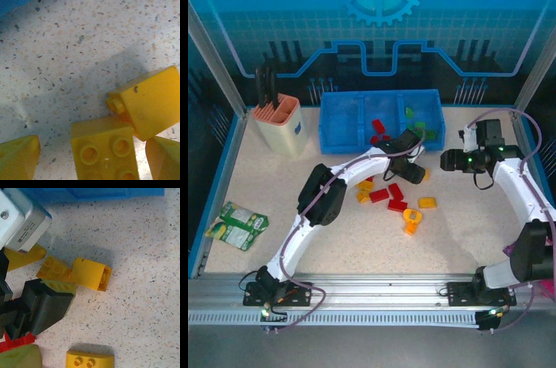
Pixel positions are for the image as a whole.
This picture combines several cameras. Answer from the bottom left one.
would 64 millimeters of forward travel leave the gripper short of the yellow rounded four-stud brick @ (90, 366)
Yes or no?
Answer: Yes
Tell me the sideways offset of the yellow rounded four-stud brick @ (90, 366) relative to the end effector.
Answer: Left 0.025 meters
